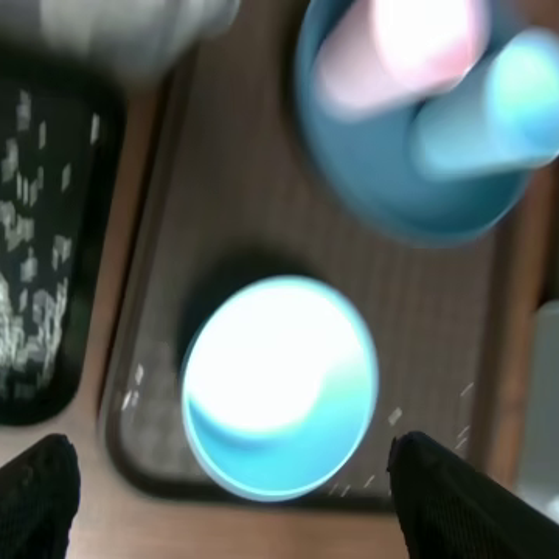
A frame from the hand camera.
Is the pink cup more or less of a hazard to an arm working on the right side of the view than to one on the left? More
If air were blown at the black tray located at (x=76, y=103) from the outside inward toward the photo's middle, which way would the black tray located at (x=76, y=103) be pushed, right or left? Right
